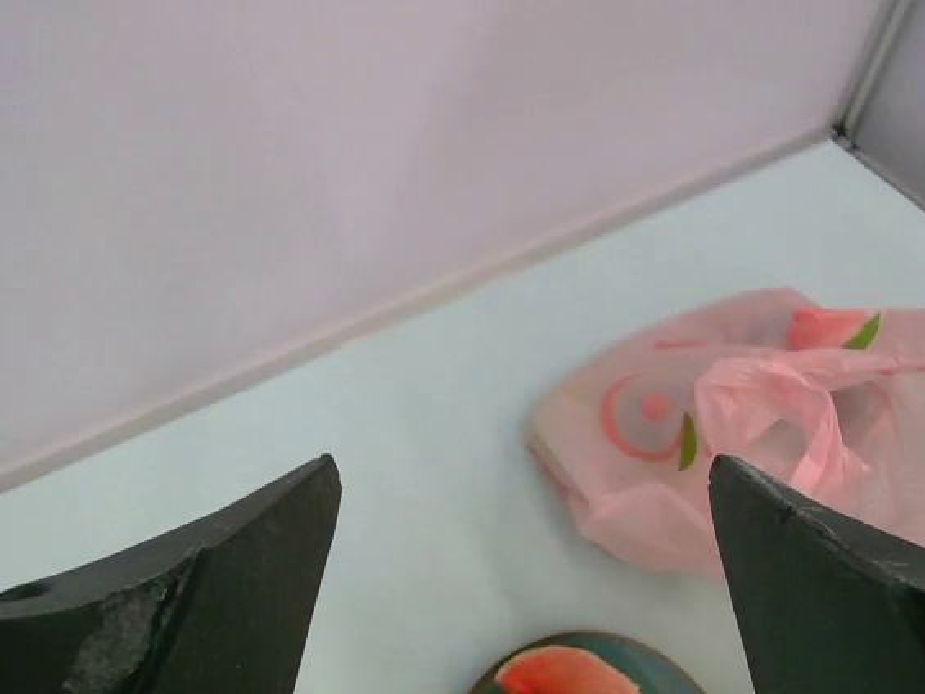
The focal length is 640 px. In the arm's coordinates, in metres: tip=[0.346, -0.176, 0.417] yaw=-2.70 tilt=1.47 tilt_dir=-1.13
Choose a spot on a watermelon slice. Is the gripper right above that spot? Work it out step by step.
Watermelon slice: at (568, 686)
Going straight down, the gripper lands at: (547, 689)
Gap right in the picture ~ 0.015 m
Gap up in the picture ~ 0.002 m
Picture right, in the arm's axes = (cos(yaw), sin(yaw)) = (cos(-2.70), sin(-2.70)) = (-0.904, -0.427)
Picture up, in the arm's axes = (-sin(yaw), cos(yaw)) = (0.427, -0.904)
Move = gap right * picture right + gap up * picture up = 0.015 * (-0.904, -0.427) + 0.002 * (0.427, -0.904) = (-0.013, -0.008) m
Target = tip + move = (0.346, -0.176) + (-0.013, -0.008) = (0.333, -0.184) m
Distance to move = sqrt((-0.013)**2 + (-0.008)**2) = 0.015 m
Lined up (within 0.02 m)? 0.015 < 0.02, so yes
